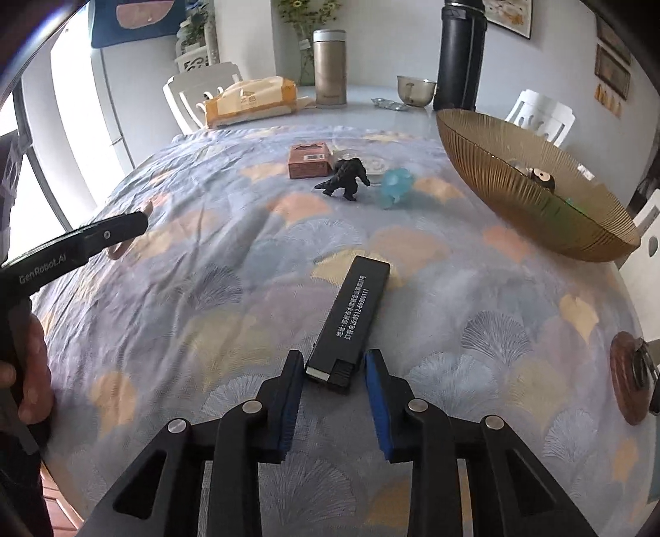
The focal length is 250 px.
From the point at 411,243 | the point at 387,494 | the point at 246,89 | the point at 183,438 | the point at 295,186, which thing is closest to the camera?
the point at 183,438

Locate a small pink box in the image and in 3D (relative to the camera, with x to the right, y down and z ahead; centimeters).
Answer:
(309, 161), at (-2.2, -12.9, 22.6)

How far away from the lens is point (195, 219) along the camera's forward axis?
0.677ft

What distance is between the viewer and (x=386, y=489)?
3.46 inches

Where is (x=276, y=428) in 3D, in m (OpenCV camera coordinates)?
(-0.017, 0.043, 0.071)

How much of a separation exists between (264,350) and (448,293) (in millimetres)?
117

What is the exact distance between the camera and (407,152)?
11.10 inches

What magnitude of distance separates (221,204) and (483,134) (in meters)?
0.337

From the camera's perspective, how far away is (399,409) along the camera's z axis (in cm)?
7.9

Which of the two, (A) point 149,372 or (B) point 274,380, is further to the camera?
(A) point 149,372

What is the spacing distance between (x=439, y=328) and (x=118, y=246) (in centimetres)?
23.8

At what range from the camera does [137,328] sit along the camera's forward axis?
138mm

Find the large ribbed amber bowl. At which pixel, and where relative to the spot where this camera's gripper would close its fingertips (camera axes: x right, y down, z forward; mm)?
(495, 174), offset (114, -121, 9)

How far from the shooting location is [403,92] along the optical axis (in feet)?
1.545

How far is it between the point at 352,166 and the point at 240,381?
0.178 m

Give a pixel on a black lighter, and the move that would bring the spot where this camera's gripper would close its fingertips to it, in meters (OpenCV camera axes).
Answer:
[351, 322], offset (0.008, -0.022, -0.001)

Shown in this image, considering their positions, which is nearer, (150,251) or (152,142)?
(150,251)

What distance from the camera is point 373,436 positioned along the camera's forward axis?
0.342 ft

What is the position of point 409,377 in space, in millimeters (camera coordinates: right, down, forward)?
(39, 43, 121)

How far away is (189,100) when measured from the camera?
1.563ft
